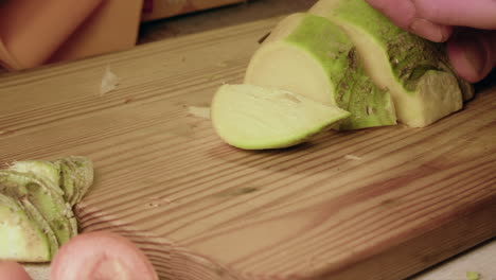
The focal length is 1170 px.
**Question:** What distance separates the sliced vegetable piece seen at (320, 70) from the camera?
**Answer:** about 23 inches

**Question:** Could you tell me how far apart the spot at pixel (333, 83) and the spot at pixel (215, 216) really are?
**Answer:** about 4 inches

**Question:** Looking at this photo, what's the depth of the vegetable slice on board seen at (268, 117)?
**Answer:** about 22 inches

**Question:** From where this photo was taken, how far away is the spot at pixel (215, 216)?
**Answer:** about 20 inches

